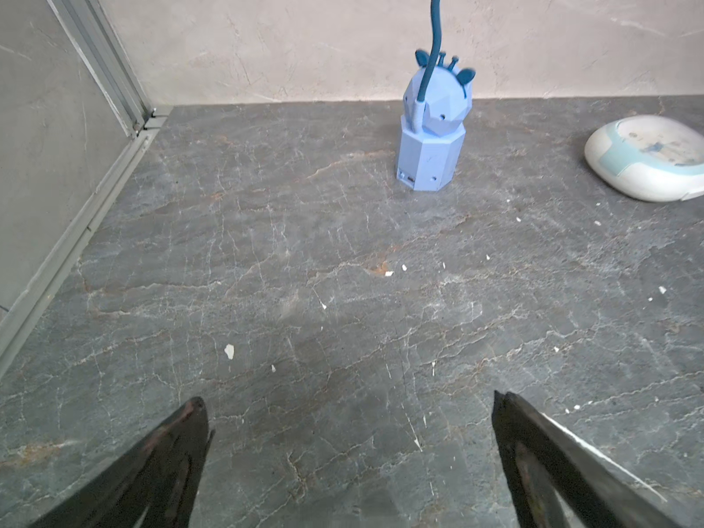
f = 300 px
<question>Depth ordering question: the point at (536, 51) in front of the blue giraffe stand @ (432, 137) relative to the camera? Return a boolean.</question>
<answer>false</answer>
<question>Does the point at (164, 336) or the small round clock @ (654, 157) sit farther from the camera?</question>
<answer>the small round clock @ (654, 157)</answer>
<question>Please tell me the depth of the point at (688, 112) as seen from the camera. No need to be exact.</question>
<answer>~38 centimeters</answer>
<question>i need the depth for the point at (634, 427)
No need to be exact.</question>
<answer>~18 centimeters</answer>
<question>Distance from the small round clock @ (654, 157) to the point at (628, 190)? No need to be exact.</question>
<answer>~3 centimeters</answer>
<question>Find the distance between the point at (628, 190) and the camera. No need to be exact.</question>
<answer>~28 centimeters</answer>
<question>What is the distance between the camera and the point at (308, 218)? No need to be exact.</question>
<answer>~28 centimeters</answer>
<question>Could you estimate how far the point at (485, 458) is from the camera? No need to be exact.</question>
<answer>~17 centimeters</answer>
